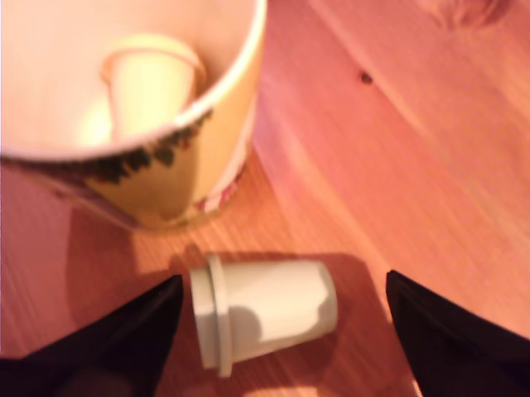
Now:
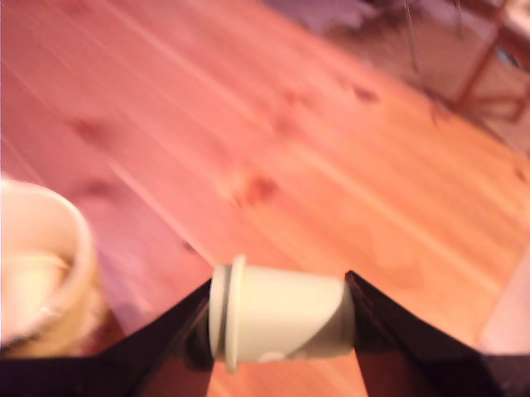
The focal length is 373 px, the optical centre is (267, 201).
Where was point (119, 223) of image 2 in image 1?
[266, 26]
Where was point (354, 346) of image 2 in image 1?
on the gripper
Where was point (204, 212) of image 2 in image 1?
[392, 27]
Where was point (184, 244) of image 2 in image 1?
[360, 73]
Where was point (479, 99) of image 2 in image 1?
out of view
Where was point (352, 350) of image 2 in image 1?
on the gripper
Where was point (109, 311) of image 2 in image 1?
[250, 148]
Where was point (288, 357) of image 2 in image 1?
moved
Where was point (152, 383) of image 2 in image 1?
on the gripper
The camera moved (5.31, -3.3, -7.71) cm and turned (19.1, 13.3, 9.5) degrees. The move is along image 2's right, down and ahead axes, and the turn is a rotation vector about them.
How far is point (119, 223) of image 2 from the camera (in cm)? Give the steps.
Match in image 1: (266, 26)
Lens distortion: small
Without the rotation = (266, 26) rotated by (-19.1, -13.3, -9.5) degrees = (164, 168)
Disparity in y = 168 - 223 = -55 px
Pixels from centre = 168 - 201 = -33 px
Depth = (focal length × move down - pixels from centre × move ahead) / disparity = (373 × (-3.3) - (-33) × (-7.71)) / (-55) = (-1230.9 - 254.43) / (-55) = -1485.33 / (-55) = 27.0 cm
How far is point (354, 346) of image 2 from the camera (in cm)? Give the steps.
Match in image 1: it moves with the camera, so can't triangulate
Depth ≈ 11.2 cm
